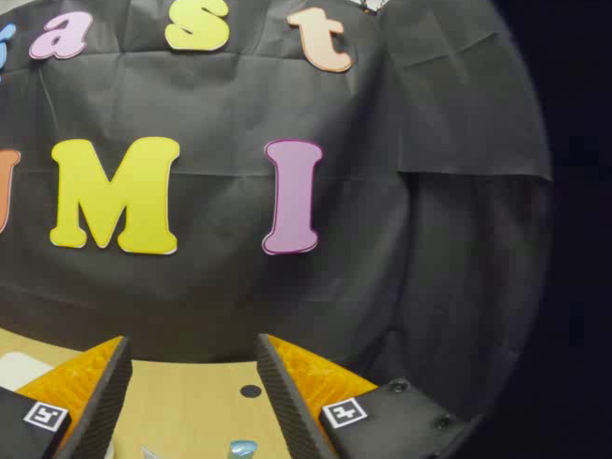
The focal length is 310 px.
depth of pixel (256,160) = 74.5 centimetres.
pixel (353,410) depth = 7.9 centimetres.
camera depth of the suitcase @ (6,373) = 40.3 centimetres.
